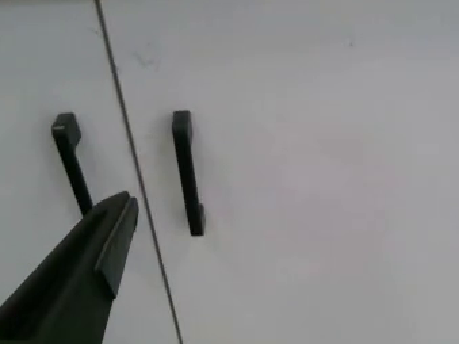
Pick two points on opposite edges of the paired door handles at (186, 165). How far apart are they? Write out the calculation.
True span ~ 9.6 cm
Edge pixels: (179, 112), (197, 235)
Apparent span = sqrt((197 - 179)**2 + (235 - 112)**2) = 124 px
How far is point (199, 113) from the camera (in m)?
0.312
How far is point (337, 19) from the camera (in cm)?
27.6
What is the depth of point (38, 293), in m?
0.086
